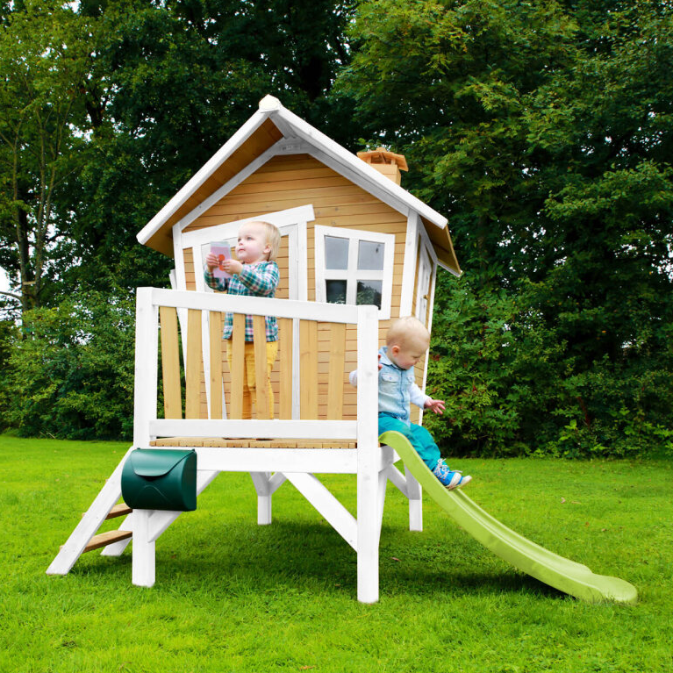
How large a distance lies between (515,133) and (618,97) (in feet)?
6.06

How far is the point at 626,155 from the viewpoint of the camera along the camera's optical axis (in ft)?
44.2

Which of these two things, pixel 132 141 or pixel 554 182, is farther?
pixel 132 141

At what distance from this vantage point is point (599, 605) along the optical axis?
138 inches

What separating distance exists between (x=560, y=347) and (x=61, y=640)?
1106 cm

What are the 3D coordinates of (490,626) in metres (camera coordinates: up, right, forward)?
(-1.42, 0.75, 3.26)

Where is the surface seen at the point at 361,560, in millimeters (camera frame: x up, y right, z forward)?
(-1262, 139, 3753)

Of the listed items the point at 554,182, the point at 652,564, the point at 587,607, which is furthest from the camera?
the point at 554,182

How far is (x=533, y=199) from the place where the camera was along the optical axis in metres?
14.3

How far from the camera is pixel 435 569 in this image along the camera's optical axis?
14.9ft

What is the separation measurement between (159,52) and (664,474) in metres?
14.7

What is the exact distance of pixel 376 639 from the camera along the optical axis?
310cm

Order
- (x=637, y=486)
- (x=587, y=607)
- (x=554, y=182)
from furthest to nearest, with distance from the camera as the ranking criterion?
(x=554, y=182)
(x=637, y=486)
(x=587, y=607)

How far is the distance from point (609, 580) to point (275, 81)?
16.4 meters

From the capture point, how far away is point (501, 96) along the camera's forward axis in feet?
41.9

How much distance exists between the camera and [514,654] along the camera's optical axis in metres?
2.94

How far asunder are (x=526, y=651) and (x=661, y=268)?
1197 centimetres

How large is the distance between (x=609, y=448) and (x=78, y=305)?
39.7 ft

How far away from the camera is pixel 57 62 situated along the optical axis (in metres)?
19.2

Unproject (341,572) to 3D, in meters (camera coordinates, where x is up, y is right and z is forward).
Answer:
(-1.59, 0.04, 4.48)

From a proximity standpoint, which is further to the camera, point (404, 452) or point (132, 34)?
point (132, 34)

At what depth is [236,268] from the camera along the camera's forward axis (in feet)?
14.7

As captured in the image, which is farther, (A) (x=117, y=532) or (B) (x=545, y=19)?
(B) (x=545, y=19)
